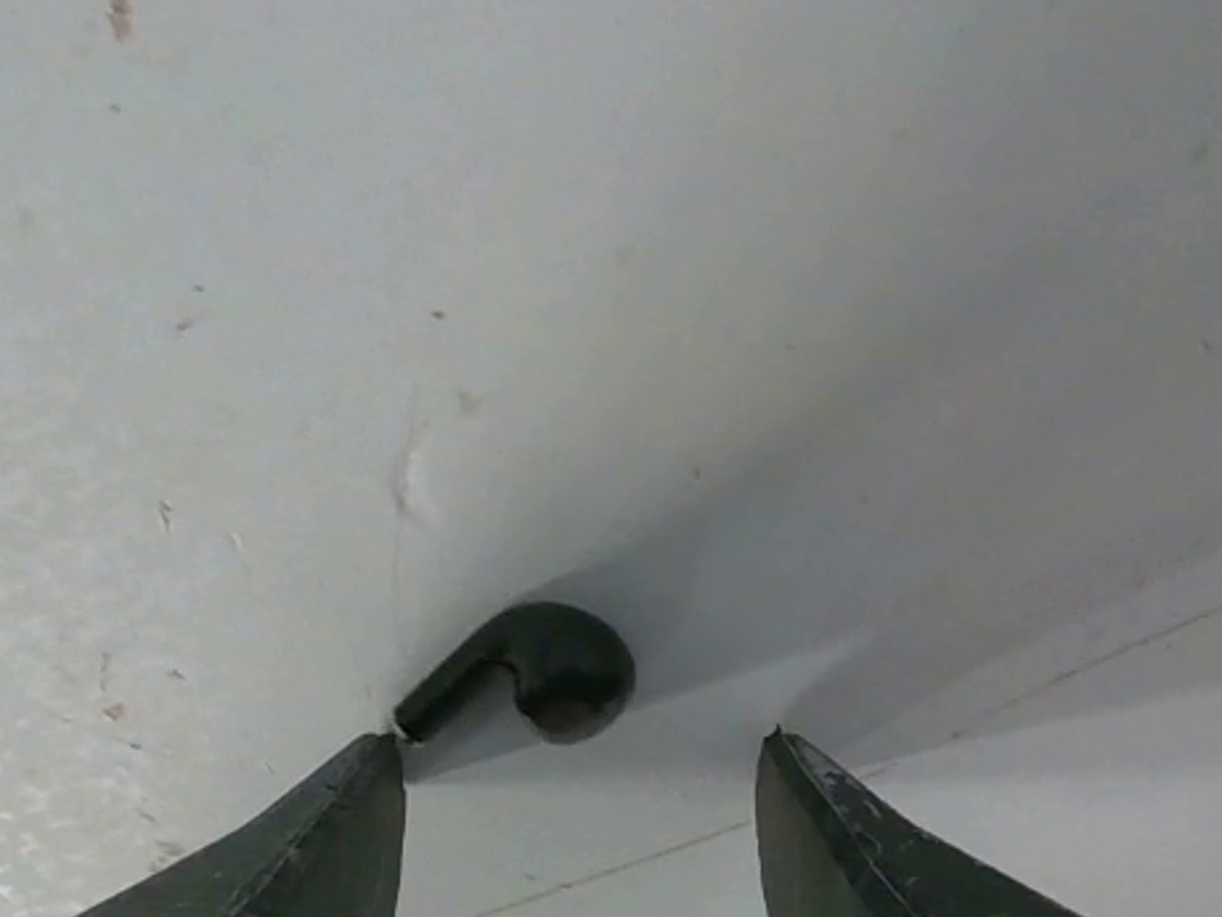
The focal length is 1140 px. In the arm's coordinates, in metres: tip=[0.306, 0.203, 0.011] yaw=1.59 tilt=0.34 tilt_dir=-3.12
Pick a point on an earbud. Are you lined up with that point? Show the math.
Earbud: pixel (544, 642)
Going straight down, the gripper lands at: (578, 749)
Offset right in the image ~ -0.004 m
Offset up in the image ~ 0.020 m
Image right, in the arm's axes = (cos(yaw), sin(yaw)) = (cos(1.59), sin(1.59)) = (-0.019, 1.000)
Image up, in the arm's axes = (-sin(yaw), cos(yaw)) = (-1.000, -0.019)
Move = offset right * image right + offset up * image up = -0.004 * (-0.019, 1.000) + 0.020 * (-1.000, -0.019) = (-0.020, -0.004) m
Goal = tip + move = (0.306, 0.203) + (-0.020, -0.004) = (0.286, 0.199) m
Length of the move = sqrt((-0.020)**2 + (-0.004)**2) = 0.02040 m
Lined up (within 0.02 m)? 0.02040 >= 0.02, so no
